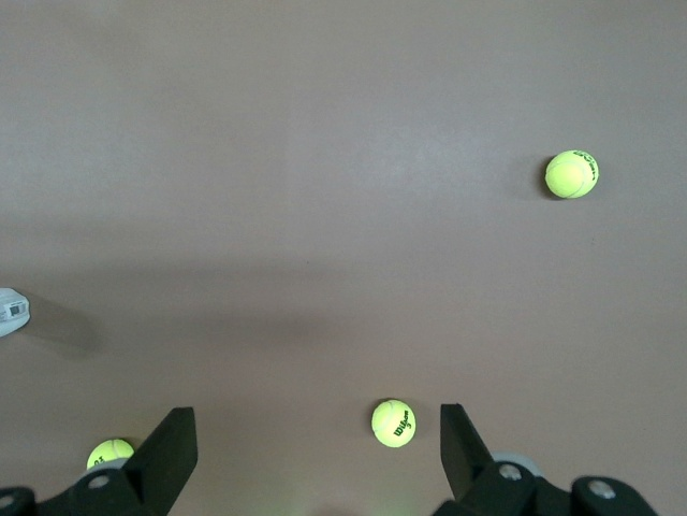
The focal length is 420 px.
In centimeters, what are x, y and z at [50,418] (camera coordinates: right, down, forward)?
(-50.1, 27.0, 69.9)

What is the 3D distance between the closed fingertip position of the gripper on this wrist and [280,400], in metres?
0.555

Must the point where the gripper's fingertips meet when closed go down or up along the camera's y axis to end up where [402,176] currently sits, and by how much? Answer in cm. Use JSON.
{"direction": "up", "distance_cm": 18.5}

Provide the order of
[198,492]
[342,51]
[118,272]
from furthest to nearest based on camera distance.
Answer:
1. [198,492]
2. [118,272]
3. [342,51]

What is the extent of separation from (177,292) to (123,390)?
19.6 centimetres

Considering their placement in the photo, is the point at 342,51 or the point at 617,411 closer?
the point at 342,51

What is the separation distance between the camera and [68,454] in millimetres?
707

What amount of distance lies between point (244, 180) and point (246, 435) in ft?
1.382

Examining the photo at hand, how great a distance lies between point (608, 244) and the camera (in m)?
0.632

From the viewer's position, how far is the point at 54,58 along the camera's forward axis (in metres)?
0.619

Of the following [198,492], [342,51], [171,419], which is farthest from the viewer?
[198,492]

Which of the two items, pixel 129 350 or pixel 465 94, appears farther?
pixel 129 350

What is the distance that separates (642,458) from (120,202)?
0.939 m

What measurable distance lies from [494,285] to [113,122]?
2.093ft

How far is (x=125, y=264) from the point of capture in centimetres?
66.0

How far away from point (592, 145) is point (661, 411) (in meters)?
0.442

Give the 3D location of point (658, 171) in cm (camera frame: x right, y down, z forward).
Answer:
(46.8, -13.2, 61.5)

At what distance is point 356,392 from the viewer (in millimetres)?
677

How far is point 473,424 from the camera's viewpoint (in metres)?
0.679

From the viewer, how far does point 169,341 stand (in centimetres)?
67.5

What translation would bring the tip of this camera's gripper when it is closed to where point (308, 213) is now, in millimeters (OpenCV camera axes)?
(-47, -131, 477)

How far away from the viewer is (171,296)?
665 millimetres

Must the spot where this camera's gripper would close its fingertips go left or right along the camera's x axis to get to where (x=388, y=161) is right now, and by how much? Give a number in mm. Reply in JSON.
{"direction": "right", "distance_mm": 74}

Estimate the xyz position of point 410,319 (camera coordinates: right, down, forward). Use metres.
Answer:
(0.102, 0.095, 0.658)

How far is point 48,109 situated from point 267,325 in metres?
0.471

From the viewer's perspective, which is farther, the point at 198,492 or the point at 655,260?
the point at 198,492

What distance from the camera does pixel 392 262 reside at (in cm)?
64.7
